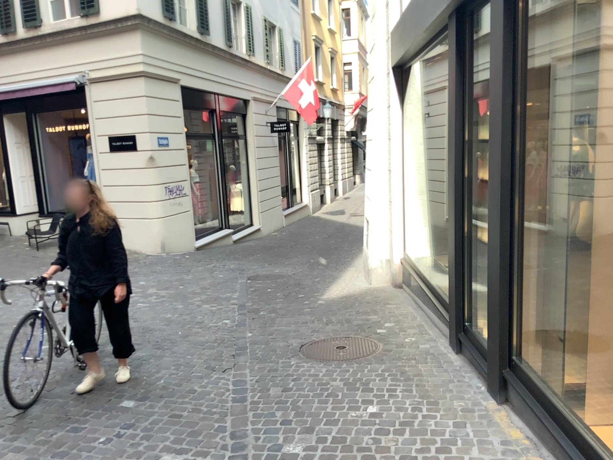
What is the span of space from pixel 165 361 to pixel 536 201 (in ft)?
10.6

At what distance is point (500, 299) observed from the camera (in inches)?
122

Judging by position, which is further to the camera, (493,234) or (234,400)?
(234,400)

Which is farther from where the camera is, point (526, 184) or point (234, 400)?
point (234, 400)

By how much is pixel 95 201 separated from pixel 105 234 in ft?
0.86

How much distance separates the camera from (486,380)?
3373mm

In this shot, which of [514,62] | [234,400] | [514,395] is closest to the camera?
[514,62]

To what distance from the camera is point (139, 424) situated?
3258mm

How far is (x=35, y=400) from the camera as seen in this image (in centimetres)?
362

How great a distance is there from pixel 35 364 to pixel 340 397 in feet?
8.60

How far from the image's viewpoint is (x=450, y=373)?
378 centimetres

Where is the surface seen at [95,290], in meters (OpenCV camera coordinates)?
(-1.54, 0.45, 3.80)

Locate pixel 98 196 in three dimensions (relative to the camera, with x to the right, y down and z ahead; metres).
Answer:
(-1.53, -0.26, 3.83)

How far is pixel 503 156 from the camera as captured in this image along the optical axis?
2.97 meters

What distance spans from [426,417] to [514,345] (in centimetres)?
70

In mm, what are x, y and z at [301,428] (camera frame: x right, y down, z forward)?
(3, 1211, 3092)

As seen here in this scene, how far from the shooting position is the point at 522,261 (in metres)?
3.10

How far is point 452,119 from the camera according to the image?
13.1ft

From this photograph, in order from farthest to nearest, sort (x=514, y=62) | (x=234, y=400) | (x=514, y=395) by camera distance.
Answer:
1. (x=234, y=400)
2. (x=514, y=395)
3. (x=514, y=62)

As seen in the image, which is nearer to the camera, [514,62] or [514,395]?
[514,62]

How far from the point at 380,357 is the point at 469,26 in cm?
270

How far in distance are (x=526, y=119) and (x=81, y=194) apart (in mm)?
3104

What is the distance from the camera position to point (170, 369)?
4.26 meters
